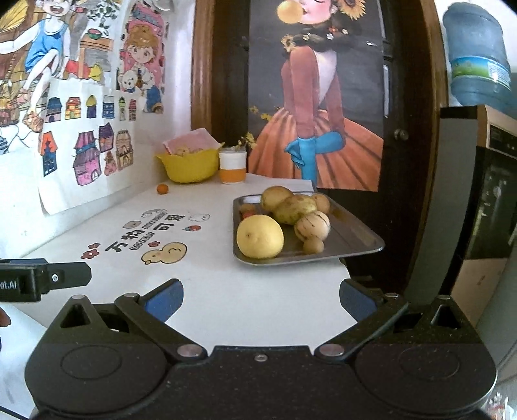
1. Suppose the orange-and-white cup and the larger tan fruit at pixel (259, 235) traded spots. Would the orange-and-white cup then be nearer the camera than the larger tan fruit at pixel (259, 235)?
yes
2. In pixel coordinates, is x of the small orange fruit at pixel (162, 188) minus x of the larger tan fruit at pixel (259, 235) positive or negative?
negative
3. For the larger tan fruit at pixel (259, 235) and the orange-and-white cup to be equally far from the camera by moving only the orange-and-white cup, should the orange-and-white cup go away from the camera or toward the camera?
toward the camera
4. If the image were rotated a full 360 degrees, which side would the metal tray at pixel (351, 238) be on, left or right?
right
